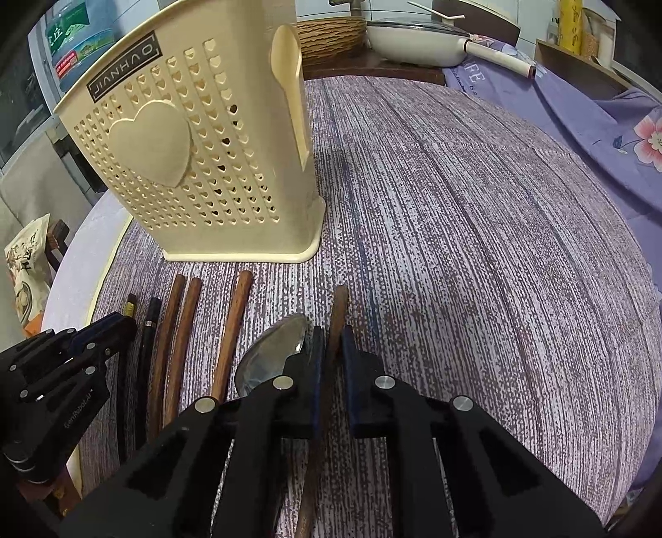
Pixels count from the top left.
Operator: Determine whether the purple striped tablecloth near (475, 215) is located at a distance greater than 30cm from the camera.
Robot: no
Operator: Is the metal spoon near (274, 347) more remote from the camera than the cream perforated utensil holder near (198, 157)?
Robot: yes
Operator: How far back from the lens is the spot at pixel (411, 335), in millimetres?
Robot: 126mm
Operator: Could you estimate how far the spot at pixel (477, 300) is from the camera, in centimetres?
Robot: 12.9cm
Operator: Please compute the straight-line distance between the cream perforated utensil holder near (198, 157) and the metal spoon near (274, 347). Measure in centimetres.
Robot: 10.2cm
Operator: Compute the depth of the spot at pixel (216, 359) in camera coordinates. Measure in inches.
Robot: 5.1in
